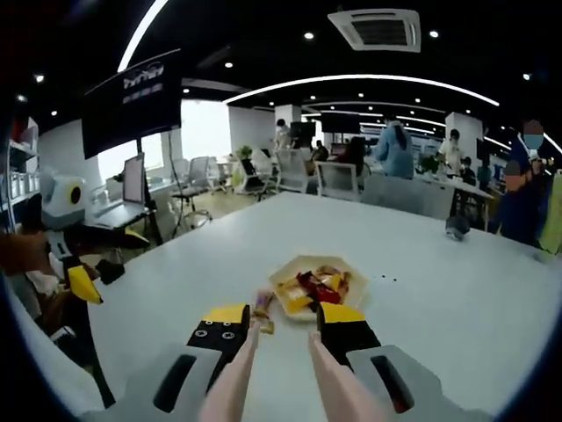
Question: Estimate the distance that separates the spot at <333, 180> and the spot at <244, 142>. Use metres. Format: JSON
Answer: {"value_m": 4.73}

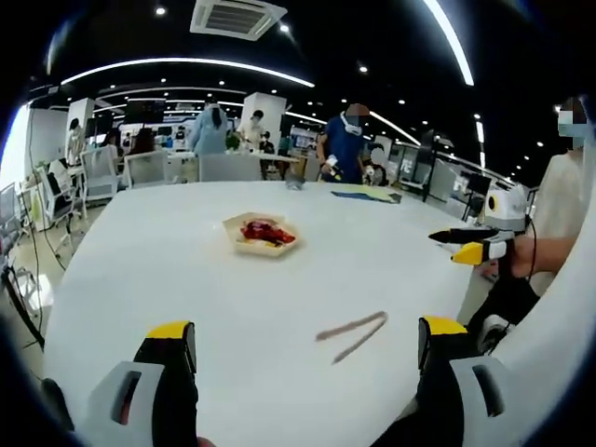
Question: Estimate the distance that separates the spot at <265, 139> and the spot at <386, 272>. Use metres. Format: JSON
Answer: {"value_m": 4.57}

